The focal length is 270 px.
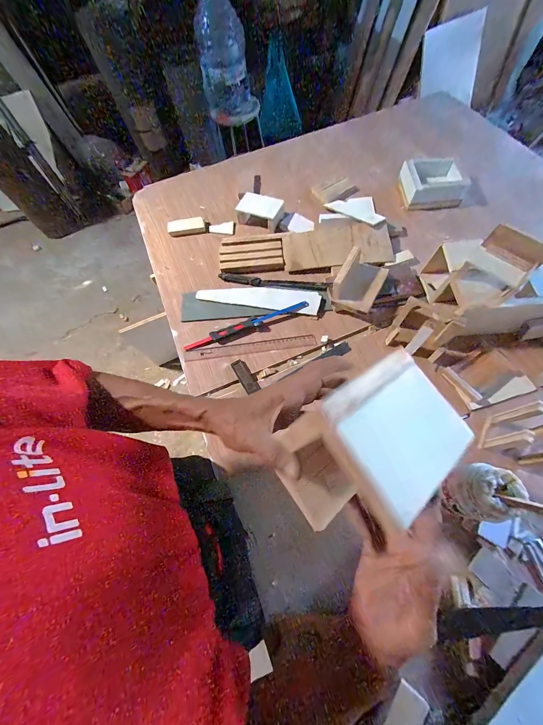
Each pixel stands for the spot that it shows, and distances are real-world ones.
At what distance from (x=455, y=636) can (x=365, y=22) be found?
253.6cm

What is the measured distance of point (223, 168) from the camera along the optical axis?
89.1 centimetres

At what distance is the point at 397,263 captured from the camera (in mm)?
688

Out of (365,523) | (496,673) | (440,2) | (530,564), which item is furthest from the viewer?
(440,2)

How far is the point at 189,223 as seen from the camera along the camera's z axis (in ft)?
2.63

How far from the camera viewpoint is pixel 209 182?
0.87 m

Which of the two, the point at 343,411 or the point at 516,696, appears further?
the point at 516,696

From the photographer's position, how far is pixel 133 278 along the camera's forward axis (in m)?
1.75

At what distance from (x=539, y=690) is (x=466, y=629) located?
0.09 m

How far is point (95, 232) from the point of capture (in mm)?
1745

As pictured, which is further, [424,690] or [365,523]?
[424,690]

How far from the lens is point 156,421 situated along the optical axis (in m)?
0.32

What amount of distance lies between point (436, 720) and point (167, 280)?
3.047 ft

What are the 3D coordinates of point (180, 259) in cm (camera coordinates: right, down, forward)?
(-25.2, -28.4, 75.1)

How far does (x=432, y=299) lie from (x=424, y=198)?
34.0cm

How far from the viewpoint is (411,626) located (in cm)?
21.3

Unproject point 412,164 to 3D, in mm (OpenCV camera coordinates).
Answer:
(400, -559, 769)

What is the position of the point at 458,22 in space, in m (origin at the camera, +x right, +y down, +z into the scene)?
(1.039, -1.892, 1.511)

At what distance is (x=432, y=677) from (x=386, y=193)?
1.13 metres

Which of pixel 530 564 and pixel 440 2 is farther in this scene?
pixel 440 2

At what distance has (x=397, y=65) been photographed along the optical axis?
5.486 feet

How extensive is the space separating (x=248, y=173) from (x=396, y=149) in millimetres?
479

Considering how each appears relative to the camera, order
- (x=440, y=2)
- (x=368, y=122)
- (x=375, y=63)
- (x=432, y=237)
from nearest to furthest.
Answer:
1. (x=432, y=237)
2. (x=368, y=122)
3. (x=440, y=2)
4. (x=375, y=63)
